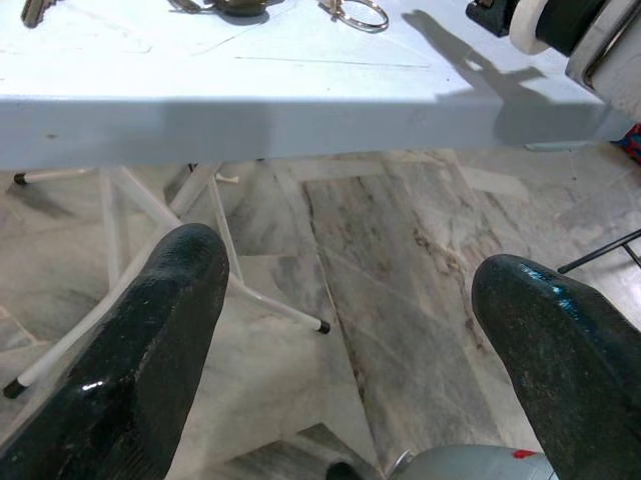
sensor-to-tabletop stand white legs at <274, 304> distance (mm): 863
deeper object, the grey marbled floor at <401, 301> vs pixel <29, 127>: grey marbled floor at <401, 301>
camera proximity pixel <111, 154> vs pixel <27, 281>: pixel <111, 154>
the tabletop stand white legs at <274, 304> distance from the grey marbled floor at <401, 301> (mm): 356
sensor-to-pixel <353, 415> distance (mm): 866
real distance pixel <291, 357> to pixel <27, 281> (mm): 564
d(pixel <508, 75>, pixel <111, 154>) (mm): 276
